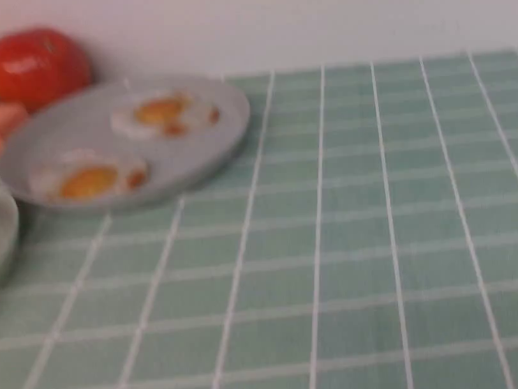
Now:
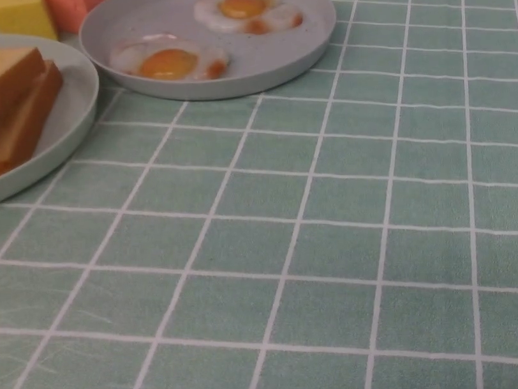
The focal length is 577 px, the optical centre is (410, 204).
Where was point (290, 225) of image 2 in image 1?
[221, 321]
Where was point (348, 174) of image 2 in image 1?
[275, 262]
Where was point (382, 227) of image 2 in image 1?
[312, 306]
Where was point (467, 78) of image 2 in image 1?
[383, 149]
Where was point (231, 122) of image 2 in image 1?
[155, 230]
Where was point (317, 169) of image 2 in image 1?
[244, 264]
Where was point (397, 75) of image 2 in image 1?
[316, 156]
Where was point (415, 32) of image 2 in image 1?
[330, 111]
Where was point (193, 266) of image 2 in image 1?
[126, 384]
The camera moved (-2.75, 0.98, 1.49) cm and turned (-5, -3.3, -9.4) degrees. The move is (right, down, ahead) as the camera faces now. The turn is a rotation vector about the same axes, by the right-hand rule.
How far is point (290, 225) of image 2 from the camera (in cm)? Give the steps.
Match in image 1: (221, 321)
Lens distortion: small
With the camera's turn undone = (221, 321) rotated by (5, 3.3, 9.4) degrees = (247, 239)
Parallax in x = 247 − 290 = -43 px
Pixels from centre = 247 − 410 = -163 px
Depth = (focal length × move right − pixels from centre × move ahead) ÷ parallax = (577 × (-2.75) − (-163) × 1.49) ÷ (-43) = (-1586.75 − (-242.87)) ÷ (-43) = -1343.88 ÷ (-43) = 31.3 cm
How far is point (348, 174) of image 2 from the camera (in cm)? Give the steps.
Match in image 1: (275, 262)
Lens distortion: small
With the camera's turn undone = (275, 262) rotated by (5, 3.3, 9.4) degrees = (306, 192)
Parallax in x = 306 − 348 = -42 px
Pixels from centre = 306 − 410 = -104 px
Depth = (focal length × move right − pixels from centre × move ahead) ÷ parallax = (577 × (-2.75) − (-104) × 1.49) ÷ (-42) = (-1586.75 − (-154.96)) ÷ (-42) = -1431.79 ÷ (-42) = 34.1 cm
